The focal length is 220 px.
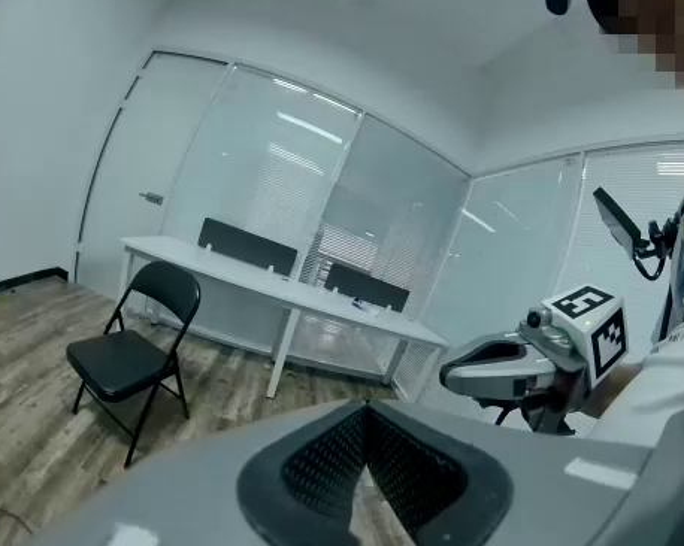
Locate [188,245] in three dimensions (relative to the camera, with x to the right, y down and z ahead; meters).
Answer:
(-1.219, -0.234, 1.637)

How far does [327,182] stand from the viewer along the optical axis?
1841 mm

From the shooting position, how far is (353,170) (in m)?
1.864

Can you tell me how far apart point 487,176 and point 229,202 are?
230.8cm

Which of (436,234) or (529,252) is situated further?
(436,234)

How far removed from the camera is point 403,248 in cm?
204.3

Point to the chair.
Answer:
[133, 355]

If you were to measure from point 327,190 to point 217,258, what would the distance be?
102.3cm

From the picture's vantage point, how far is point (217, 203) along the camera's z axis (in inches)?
67.12

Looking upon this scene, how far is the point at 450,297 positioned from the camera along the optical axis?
182.6 cm

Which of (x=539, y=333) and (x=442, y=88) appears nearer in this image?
(x=539, y=333)

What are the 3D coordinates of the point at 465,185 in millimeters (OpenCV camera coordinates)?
(1251, -929, 2065)

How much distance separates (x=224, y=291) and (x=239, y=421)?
1081 mm

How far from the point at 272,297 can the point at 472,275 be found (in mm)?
1521

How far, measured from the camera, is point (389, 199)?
195.4 cm

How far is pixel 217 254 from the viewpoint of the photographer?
1.698 metres

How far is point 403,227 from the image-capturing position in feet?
6.611
